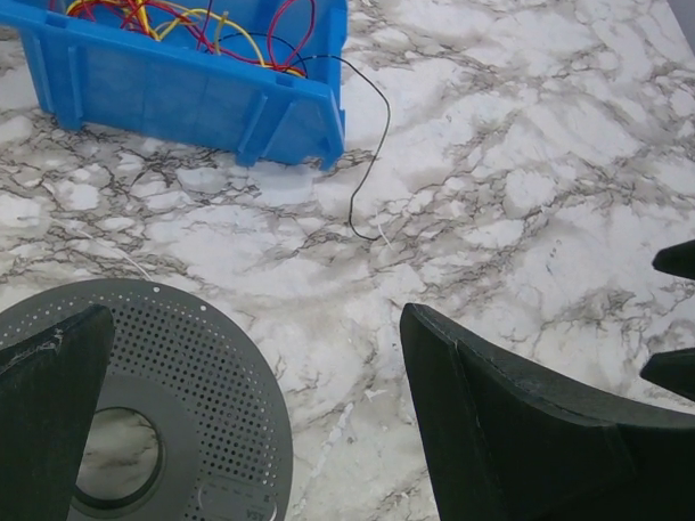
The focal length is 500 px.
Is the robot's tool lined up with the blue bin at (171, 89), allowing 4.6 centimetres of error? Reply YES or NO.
NO
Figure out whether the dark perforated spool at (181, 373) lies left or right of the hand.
left
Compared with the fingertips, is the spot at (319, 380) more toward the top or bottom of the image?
bottom
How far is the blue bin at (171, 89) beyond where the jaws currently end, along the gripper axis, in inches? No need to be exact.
~8 inches
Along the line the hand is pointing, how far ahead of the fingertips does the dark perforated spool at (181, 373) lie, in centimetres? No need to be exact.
~5 centimetres
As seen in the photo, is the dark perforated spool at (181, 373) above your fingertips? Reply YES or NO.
NO
